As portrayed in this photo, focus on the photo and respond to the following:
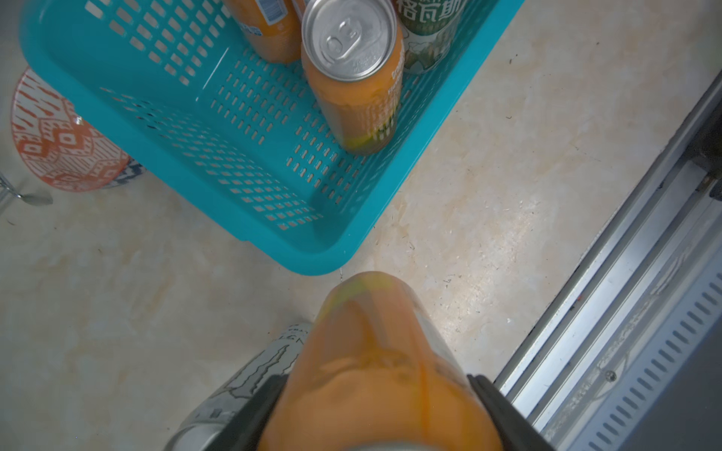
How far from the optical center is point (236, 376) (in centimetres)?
16.2

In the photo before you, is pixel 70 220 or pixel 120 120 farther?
pixel 70 220

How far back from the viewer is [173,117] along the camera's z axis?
0.712ft

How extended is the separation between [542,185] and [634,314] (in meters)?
0.149

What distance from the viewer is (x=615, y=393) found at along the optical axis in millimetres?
249

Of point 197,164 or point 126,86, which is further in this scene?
point 126,86

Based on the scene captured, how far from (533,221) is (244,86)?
32.3cm

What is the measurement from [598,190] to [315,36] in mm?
288

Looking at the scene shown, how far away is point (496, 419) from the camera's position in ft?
0.224

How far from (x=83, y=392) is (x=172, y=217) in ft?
0.678

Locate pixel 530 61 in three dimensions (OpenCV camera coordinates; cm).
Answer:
(15.9, -16.3, 24.9)

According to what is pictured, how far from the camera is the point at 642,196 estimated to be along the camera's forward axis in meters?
0.250

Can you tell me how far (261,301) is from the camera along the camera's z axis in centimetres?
26.6

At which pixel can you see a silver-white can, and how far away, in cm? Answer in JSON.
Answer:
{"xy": [249, 375], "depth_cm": 16.1}

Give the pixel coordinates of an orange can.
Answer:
(371, 351)

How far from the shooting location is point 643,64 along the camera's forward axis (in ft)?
0.808

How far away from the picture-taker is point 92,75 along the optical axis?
17.9 centimetres

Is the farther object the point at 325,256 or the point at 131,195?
the point at 131,195

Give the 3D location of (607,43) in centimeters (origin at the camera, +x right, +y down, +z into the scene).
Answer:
(23.3, -17.8, 24.7)

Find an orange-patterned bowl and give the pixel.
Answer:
(58,148)
